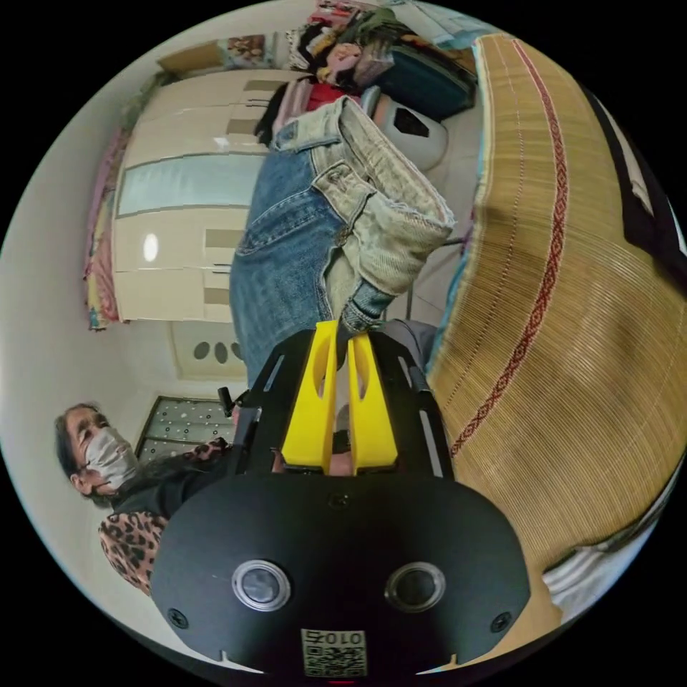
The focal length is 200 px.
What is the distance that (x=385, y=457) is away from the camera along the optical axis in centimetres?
6.1
